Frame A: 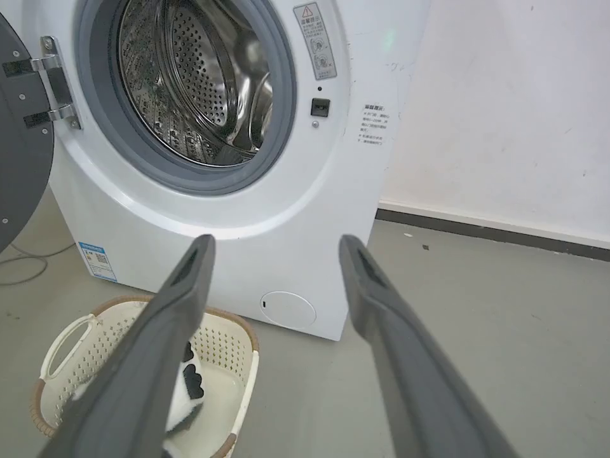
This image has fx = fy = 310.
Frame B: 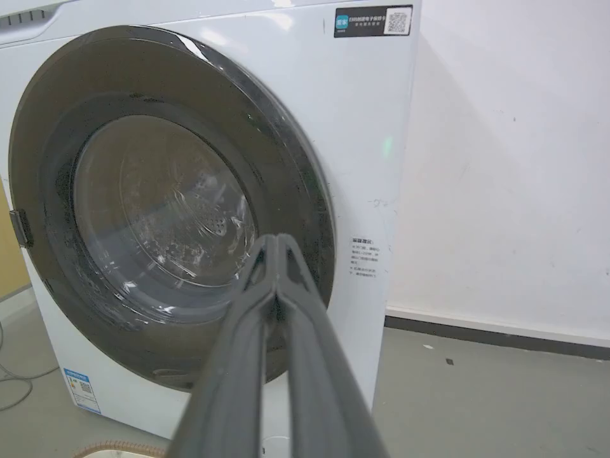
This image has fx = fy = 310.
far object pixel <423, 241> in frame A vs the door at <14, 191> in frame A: pixel <423, 241> in frame A
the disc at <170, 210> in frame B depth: 45.1 cm
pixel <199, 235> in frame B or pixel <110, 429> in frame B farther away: pixel <110, 429> in frame B
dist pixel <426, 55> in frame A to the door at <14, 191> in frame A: 88.5 cm
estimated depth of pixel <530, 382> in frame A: 65.6 cm
